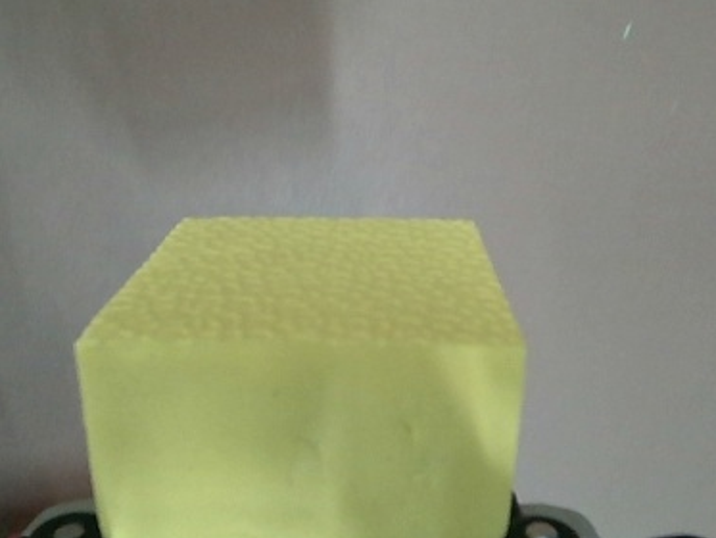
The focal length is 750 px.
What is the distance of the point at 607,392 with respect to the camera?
332mm

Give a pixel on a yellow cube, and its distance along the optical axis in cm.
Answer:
[306,391], 10.3 cm

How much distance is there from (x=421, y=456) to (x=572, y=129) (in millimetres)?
181

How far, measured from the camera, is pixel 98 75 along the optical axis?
0.22 metres

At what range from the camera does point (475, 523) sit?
0.11 m

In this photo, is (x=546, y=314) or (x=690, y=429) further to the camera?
(x=690, y=429)

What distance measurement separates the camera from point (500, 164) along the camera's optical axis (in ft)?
0.85

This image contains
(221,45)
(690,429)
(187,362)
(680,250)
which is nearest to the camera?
(187,362)

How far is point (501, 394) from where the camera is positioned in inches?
4.15

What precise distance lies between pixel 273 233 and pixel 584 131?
15.3 cm

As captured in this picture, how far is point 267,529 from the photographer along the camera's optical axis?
4.34 inches

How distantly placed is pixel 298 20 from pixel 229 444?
151 millimetres

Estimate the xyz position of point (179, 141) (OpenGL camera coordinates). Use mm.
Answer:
(-56, 40, -232)

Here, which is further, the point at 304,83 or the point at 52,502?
the point at 52,502

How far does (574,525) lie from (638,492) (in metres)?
0.27

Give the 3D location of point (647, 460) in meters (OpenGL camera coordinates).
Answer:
(0.139, -0.091, -0.362)

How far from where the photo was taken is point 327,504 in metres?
0.11

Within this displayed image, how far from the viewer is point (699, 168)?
0.28m
